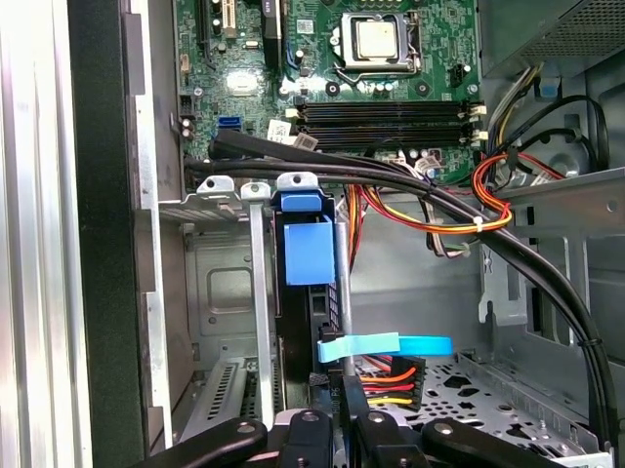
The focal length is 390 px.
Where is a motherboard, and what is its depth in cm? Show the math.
Pixel: (353, 75)
Edges: (179, 91), (479, 91)
Span in the image = 479 - 179 = 300 px
True span ≈ 24.6 cm
Distance = focal length * true span / span in the image = 390 * 24.6 / 300 = 32.0 cm
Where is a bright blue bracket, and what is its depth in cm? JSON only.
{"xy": [383, 343], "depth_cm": 16.2}
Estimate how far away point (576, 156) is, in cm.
34.3
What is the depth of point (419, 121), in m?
0.315
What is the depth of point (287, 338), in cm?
16.9
